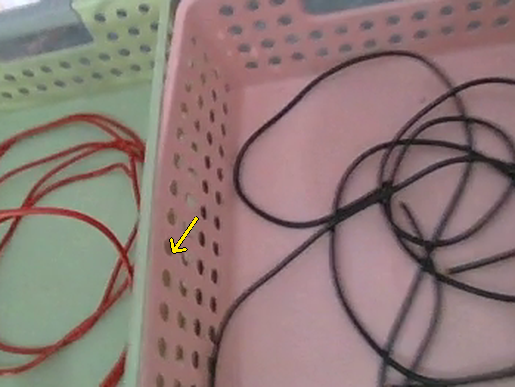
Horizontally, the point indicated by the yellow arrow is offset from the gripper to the left.
